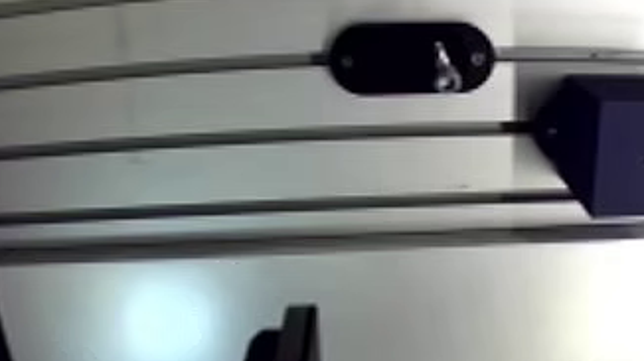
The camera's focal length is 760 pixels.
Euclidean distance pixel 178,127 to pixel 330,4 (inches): 5
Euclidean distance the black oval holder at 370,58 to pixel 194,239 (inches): 7
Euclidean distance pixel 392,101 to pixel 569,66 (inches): 5
